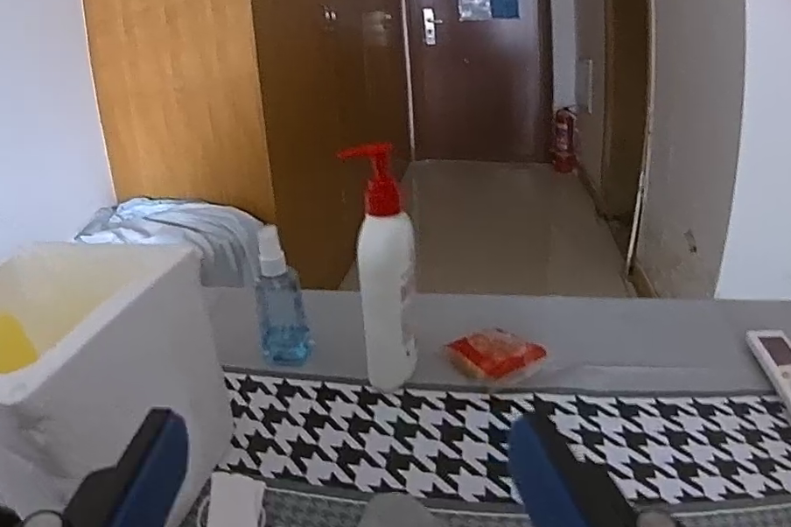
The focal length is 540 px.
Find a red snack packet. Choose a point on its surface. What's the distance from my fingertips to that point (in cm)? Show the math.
Where the fingertips would meet: at (351, 423), depth ~ 12.9 cm
Red snack packet: at (489, 357), depth ~ 43.5 cm
Forward = object depth - fingertip depth = 43.5 - 12.9 = 30.6 cm
Right of the fingertips ~ 11.8 cm
Down from the fingertips ~ 3.2 cm
Total distance = sqrt(forward**2 + right**2 + down**2) = sqrt(30.6**2 + 11.8**2 + 3.2**2) = 33.0 cm
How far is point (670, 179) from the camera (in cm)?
158.5
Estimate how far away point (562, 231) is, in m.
2.58
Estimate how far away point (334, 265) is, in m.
2.16
